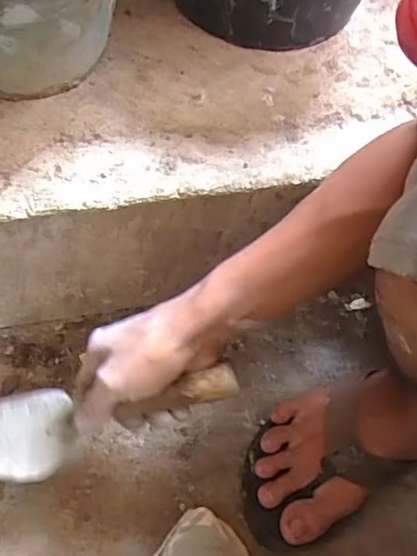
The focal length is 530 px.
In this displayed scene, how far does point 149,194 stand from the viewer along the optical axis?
438 mm

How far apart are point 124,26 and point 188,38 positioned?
69 mm

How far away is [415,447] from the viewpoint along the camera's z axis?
1.755 feet

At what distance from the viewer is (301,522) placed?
526 mm

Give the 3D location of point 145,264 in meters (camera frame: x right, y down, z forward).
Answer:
(-0.063, -0.015, 0.527)

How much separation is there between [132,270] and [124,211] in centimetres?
10.2

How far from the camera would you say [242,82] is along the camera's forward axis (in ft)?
1.671

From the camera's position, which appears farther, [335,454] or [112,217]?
[335,454]

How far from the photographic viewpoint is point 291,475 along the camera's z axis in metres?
0.546

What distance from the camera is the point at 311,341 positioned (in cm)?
65.0

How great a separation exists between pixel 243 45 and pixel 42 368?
409 millimetres

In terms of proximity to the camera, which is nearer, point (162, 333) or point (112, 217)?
point (162, 333)

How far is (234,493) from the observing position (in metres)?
0.559

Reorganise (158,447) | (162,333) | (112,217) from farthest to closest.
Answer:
1. (158,447)
2. (112,217)
3. (162,333)

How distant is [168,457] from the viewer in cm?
56.3

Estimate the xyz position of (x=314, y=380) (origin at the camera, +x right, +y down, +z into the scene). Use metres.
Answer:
(0.115, 0.111, 0.627)

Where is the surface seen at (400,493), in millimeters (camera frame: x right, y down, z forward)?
(186, 209, 582)

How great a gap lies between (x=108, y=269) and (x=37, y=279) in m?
0.070

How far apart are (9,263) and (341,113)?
13.46 inches

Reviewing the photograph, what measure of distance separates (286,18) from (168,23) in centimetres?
13.5

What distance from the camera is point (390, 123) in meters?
0.522

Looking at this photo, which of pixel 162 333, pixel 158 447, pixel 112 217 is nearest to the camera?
pixel 162 333

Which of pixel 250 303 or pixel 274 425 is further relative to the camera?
pixel 274 425
